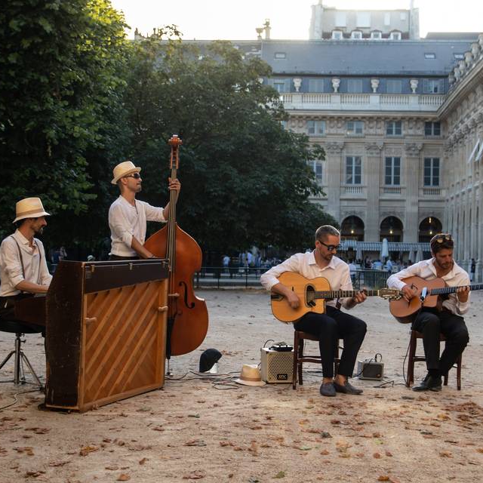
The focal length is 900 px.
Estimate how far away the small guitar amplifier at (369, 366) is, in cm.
914.8
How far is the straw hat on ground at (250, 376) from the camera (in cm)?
866.4
